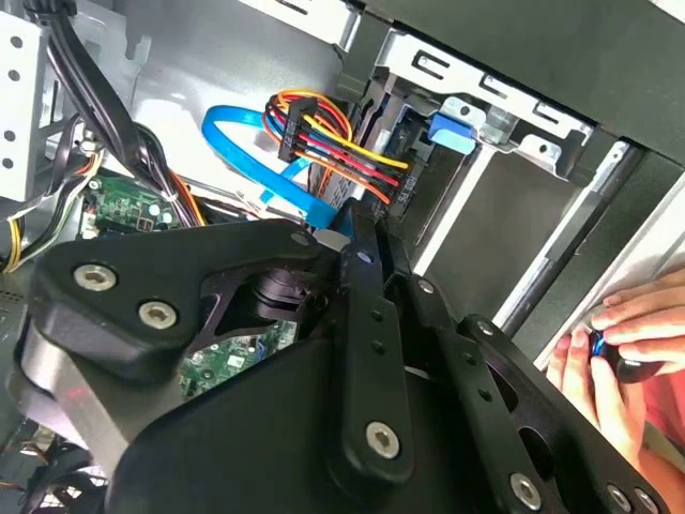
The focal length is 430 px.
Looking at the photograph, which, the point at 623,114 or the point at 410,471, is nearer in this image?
the point at 410,471

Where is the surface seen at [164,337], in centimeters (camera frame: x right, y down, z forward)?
(-2.8, 1.3, 6.6)

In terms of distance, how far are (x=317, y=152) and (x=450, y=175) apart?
0.054m

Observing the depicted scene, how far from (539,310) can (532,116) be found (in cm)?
8.1

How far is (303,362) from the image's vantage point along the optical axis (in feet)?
0.261

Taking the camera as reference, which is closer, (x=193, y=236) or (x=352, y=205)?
(x=193, y=236)

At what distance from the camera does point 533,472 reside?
0.226 feet

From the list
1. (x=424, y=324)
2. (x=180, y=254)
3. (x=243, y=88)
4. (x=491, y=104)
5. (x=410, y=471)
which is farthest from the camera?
(x=243, y=88)

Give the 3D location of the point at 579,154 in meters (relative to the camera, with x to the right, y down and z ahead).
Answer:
(0.088, -0.037, 0.154)

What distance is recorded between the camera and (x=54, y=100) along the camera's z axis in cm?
27.1

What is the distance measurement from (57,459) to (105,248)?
1.168ft

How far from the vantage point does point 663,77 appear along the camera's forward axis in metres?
0.139

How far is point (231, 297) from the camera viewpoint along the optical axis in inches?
3.86

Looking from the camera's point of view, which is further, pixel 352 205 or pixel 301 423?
pixel 352 205

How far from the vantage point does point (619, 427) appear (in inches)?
15.57

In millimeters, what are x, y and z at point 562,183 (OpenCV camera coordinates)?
(96, -31, 182)

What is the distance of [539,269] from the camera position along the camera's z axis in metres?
0.178

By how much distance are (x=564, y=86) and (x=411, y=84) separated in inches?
2.05

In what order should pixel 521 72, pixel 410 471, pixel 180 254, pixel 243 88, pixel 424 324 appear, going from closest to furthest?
pixel 410 471 < pixel 180 254 < pixel 424 324 < pixel 521 72 < pixel 243 88

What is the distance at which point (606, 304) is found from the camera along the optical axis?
39.8 cm

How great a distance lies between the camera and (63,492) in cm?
33.1

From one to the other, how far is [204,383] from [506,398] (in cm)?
34.1

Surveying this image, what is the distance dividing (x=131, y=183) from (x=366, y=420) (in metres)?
0.292
